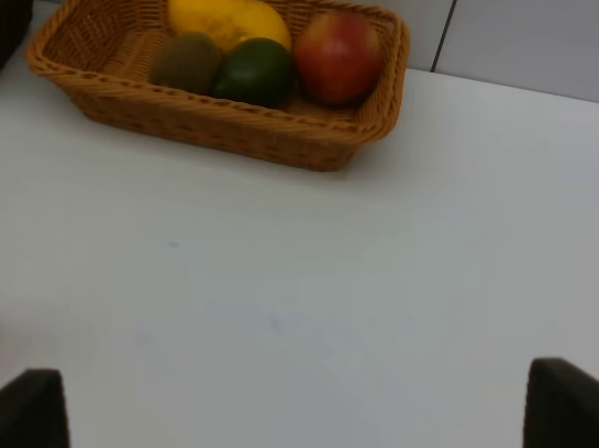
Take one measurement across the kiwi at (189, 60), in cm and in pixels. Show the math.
Physical size: about 5.1 cm
Opposite edges: (158, 54), (218, 67)
Size in pixels = sqrt((218 - 158)^2 + (67 - 54)^2) = 61 px
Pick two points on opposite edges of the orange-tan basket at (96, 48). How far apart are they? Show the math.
Physical size: about 30.1 cm
Opposite edges: (43, 27), (400, 99)
Size in pixels = sqrt((400 - 43)^2 + (99 - 27)^2) = 364 px
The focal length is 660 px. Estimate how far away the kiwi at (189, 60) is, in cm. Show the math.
Distance = focal length * physical size / size in pixels = 660 * 5.1 / 61 = 55.2 cm
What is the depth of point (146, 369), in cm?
42.0
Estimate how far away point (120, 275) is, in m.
0.47
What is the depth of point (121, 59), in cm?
63.6
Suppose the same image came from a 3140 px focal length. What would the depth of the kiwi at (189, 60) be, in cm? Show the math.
Distance = focal length * physical size / size in pixels = 3140 * 5.1 / 61 = 262.5 cm
